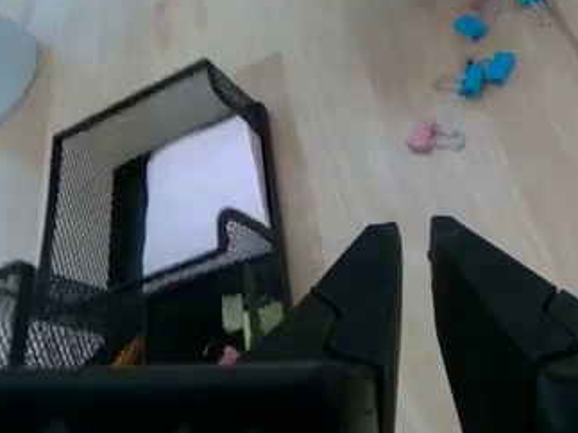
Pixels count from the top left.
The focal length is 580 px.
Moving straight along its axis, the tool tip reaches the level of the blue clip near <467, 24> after 7.6 inches.
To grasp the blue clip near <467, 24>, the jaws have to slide right.
